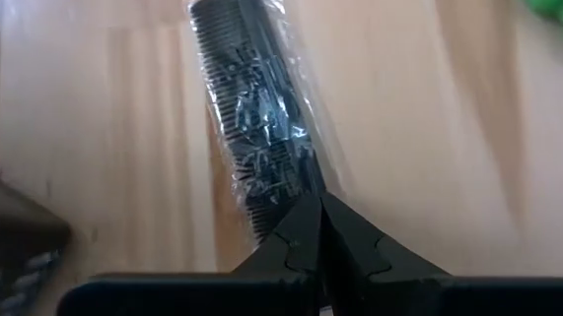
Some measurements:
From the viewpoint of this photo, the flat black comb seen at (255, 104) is 0.115 m away.
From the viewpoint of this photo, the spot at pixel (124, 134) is 0.121 m away.
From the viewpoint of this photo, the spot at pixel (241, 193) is 0.113 m away.
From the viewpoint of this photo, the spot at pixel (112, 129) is 0.123 m away.
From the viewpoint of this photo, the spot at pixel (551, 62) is 0.114 m away.
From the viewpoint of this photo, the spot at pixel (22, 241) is 0.095 m away.
